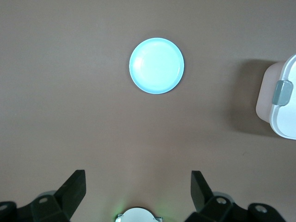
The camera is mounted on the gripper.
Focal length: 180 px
I'm curious how wide the blue plate located at (156, 66) is. (Unit: centimeters) Format: JSON
Answer:
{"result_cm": 18.6}
What is the depth value of the blue plate located at (156, 66)? (Unit: centimeters) Format: JSON
Answer:
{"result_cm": 61.8}
